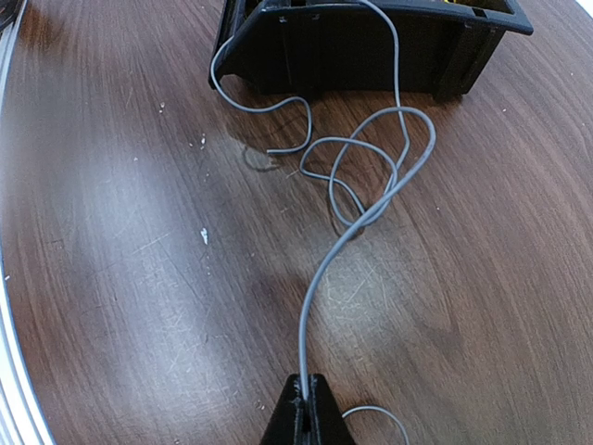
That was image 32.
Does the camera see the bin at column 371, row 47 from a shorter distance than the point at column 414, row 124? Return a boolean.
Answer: true
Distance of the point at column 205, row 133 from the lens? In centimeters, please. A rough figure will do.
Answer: roughly 19 centimeters
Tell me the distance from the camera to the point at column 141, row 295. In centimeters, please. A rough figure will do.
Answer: roughly 17 centimeters
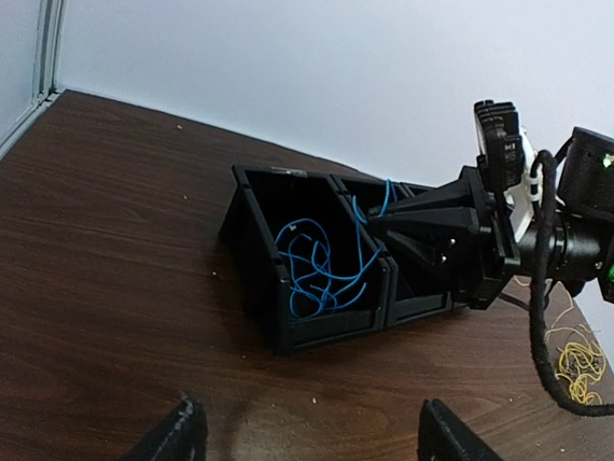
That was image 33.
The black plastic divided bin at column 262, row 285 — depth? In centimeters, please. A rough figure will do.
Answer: roughly 30 centimeters
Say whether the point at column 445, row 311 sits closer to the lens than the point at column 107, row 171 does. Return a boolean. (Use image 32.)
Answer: true
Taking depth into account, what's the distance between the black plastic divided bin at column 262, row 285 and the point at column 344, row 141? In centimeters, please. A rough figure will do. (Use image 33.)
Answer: roughly 41 centimeters
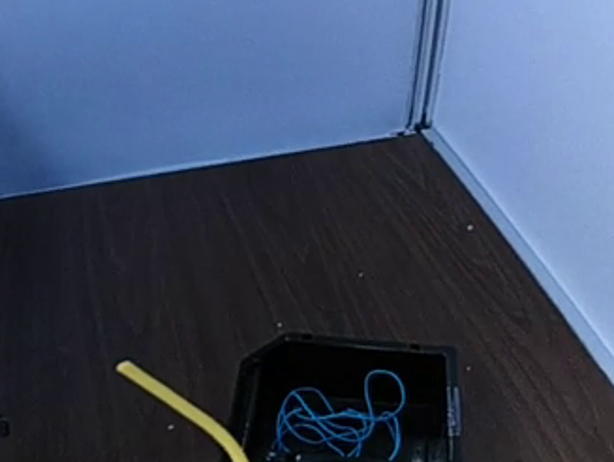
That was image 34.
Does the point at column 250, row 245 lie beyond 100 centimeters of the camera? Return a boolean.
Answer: false
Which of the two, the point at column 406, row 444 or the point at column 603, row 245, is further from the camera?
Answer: the point at column 603, row 245
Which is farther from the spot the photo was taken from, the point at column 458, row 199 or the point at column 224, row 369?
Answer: the point at column 458, row 199
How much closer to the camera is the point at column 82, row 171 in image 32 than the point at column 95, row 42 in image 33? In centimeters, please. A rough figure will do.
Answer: 26 centimeters
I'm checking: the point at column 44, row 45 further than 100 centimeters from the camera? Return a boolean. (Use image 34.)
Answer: false
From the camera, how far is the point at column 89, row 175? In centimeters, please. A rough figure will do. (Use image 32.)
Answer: roughly 19 centimeters
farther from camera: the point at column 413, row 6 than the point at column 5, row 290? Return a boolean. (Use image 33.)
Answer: true
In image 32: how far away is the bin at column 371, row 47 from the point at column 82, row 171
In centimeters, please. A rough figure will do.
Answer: roughly 21 centimeters
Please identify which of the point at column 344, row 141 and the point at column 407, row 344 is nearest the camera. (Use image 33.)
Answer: the point at column 407, row 344
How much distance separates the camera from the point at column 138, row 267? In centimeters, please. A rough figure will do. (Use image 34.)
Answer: roughly 67 centimeters
